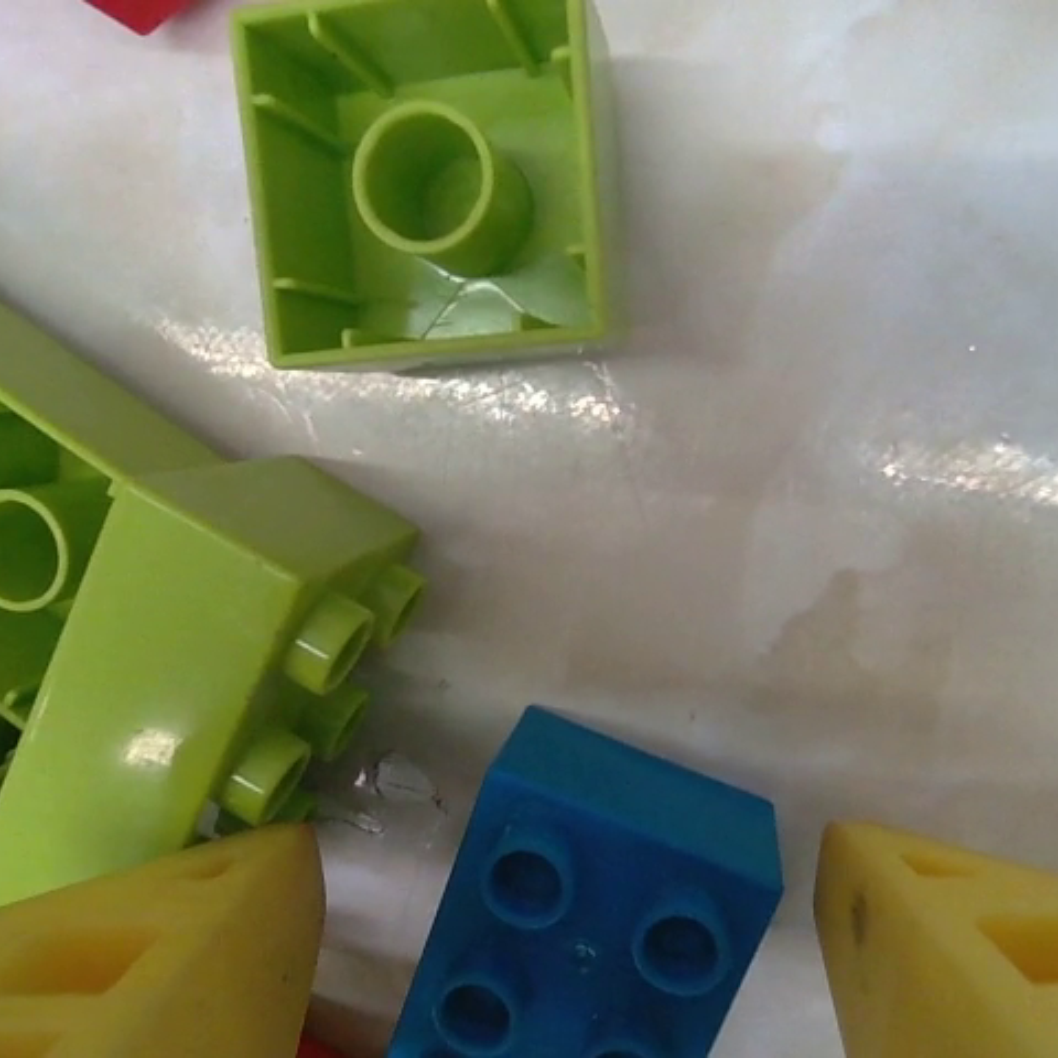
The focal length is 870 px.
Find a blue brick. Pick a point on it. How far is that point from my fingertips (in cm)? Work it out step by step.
Where the fingertips would meet: pixel (570, 866), depth ≈ 9.3 cm
Blue brick: pixel (616, 887), depth ≈ 8.6 cm
Forward = object depth − fingertip depth = 8.6 − 9.3 = -0.7 cm
Right of the fingertips ≈ 0.4 cm
Down from the fingertips ≈ -0.1 cm
Total distance = √(forward² + right² + down²) = √((-0.7)² + 0.4² + (-0.1)²) = 0.8 cm
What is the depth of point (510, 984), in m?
0.086
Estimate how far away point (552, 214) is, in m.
0.092
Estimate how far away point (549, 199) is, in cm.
9.2
